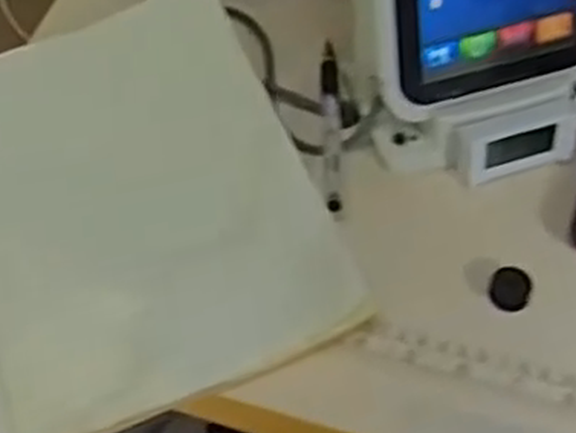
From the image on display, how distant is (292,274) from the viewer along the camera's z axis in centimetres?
47.8

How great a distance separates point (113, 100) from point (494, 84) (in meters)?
0.215

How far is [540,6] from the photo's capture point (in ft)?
1.636

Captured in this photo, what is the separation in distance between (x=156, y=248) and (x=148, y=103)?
9.3 centimetres

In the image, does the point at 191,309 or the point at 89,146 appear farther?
the point at 89,146

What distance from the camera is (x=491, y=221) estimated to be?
1.665 feet

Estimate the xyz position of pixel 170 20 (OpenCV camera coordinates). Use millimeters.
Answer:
(-71, -117, 570)

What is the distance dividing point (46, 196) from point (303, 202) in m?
0.146

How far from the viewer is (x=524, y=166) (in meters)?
0.521

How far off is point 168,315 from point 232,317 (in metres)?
0.034

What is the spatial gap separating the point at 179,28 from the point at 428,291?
21.7 cm

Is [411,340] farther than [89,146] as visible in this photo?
No

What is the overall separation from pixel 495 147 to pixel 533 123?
0.94 inches

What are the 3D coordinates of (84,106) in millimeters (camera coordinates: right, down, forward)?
(-118, -64, 552)

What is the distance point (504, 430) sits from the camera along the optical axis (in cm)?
41.5

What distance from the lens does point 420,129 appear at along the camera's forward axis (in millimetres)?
529

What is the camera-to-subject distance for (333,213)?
49.6cm

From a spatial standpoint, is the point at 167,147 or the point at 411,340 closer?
the point at 411,340

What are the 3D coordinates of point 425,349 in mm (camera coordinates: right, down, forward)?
(67, 65, 469)

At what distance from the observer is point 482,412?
0.425 m

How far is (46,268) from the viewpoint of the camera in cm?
50.2
